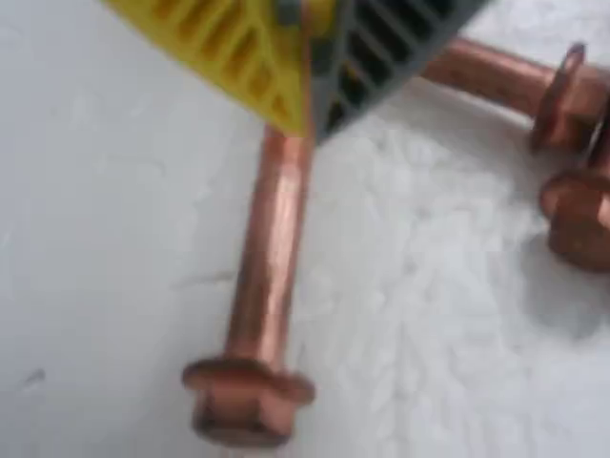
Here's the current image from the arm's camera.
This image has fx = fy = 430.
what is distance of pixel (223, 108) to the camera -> 17.1cm
